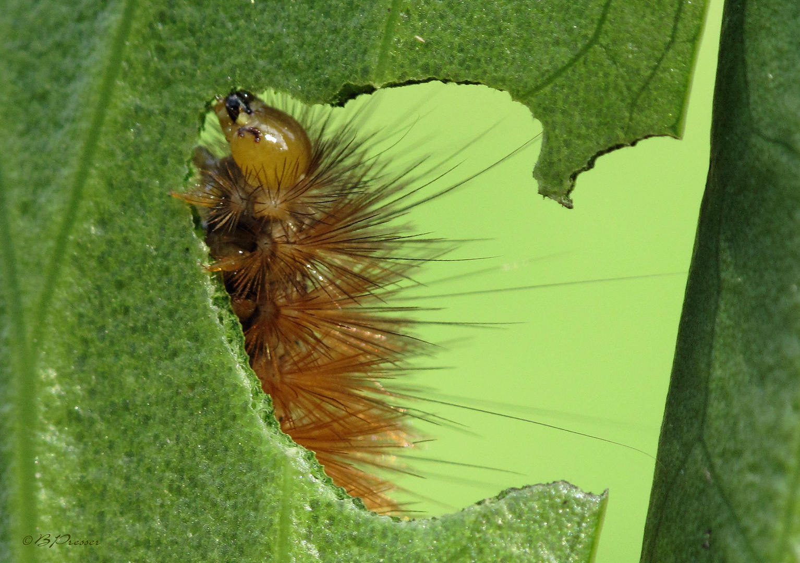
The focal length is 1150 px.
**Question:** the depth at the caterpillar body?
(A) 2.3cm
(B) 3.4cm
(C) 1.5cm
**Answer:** (B)

